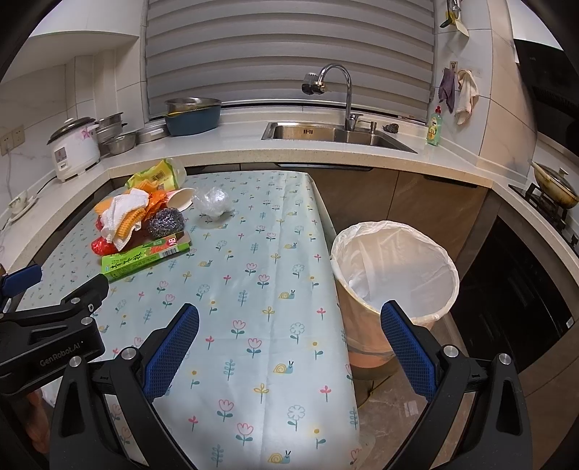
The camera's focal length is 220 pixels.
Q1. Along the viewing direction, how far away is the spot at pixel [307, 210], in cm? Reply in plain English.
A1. The spot at pixel [307, 210] sits 44.2 centimeters from the camera.

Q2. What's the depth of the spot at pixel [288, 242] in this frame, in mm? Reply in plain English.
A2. The z-distance from the camera to the spot at pixel [288, 242] is 367 millimeters.

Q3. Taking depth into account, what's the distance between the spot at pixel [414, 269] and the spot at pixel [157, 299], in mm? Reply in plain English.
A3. Straight-line distance, the spot at pixel [414, 269] to the spot at pixel [157, 299]: 506 millimeters.

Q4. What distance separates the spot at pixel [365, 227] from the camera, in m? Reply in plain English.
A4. The camera sees the spot at pixel [365, 227] at a depth of 0.441 meters.

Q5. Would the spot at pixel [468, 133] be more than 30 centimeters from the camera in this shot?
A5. Yes

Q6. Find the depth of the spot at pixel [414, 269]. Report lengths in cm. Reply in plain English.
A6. The spot at pixel [414, 269] sits 45.5 centimeters from the camera.

